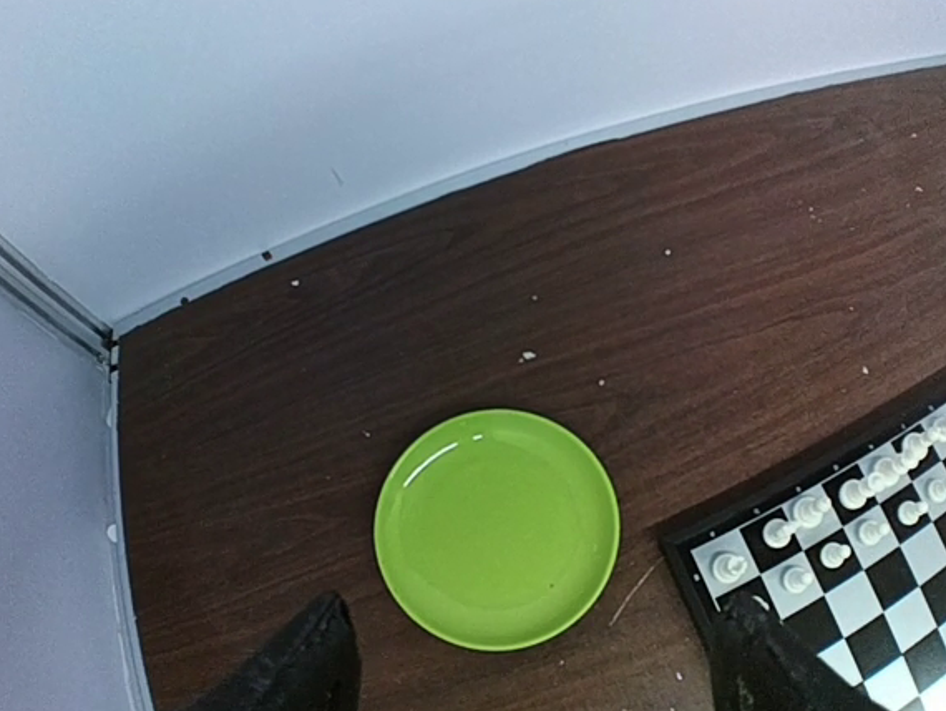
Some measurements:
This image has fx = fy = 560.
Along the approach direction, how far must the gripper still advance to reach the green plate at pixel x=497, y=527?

193 millimetres.

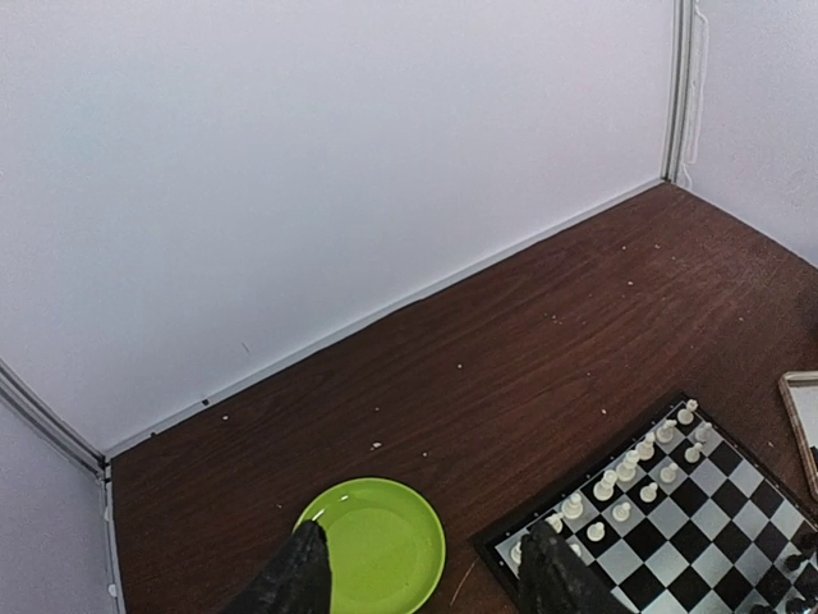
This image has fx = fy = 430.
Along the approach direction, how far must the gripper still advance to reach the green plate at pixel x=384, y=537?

191 millimetres.

